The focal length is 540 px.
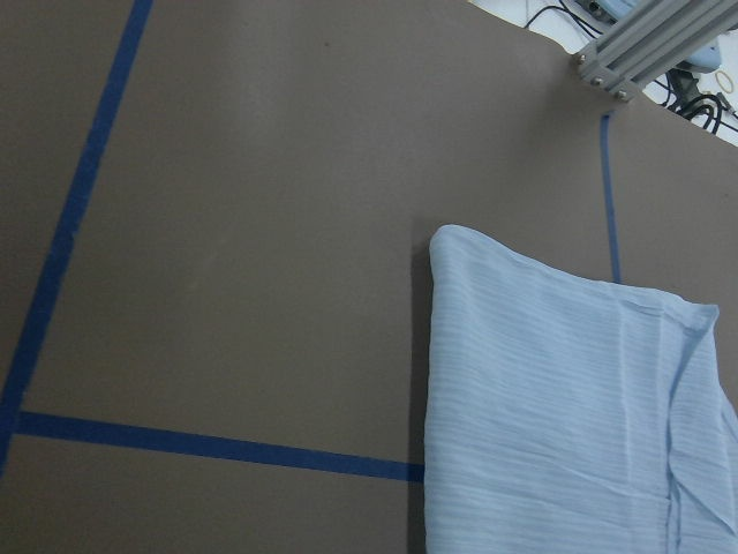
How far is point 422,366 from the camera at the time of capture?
34.1cm

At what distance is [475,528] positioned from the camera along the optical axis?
31.0cm

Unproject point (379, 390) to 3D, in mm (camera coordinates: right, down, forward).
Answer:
(6, 66, 322)

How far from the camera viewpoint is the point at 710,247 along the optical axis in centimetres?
53.1

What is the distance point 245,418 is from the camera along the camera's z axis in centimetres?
28.2

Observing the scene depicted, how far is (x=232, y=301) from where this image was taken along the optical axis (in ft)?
0.98

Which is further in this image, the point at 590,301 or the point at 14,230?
the point at 590,301

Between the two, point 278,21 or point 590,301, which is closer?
point 278,21

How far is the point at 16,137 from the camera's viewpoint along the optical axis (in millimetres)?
275

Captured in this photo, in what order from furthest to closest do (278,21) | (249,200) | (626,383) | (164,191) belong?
(626,383) > (278,21) > (249,200) > (164,191)

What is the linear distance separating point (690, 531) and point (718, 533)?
1.36 inches

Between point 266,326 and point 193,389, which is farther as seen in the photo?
point 266,326

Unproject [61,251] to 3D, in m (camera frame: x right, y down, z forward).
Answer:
(-0.154, -0.015, 0.268)

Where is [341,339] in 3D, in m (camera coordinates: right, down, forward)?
(-0.017, 0.036, 0.321)

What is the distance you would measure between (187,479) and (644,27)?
0.49m

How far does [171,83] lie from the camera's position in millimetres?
324

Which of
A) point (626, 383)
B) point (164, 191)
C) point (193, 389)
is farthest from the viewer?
point (626, 383)

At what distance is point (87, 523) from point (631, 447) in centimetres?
35.7

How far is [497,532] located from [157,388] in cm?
21.1

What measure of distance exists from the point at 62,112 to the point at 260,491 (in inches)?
8.96

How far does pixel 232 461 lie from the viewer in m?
0.27

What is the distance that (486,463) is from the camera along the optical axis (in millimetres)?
331

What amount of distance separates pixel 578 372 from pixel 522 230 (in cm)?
11.5
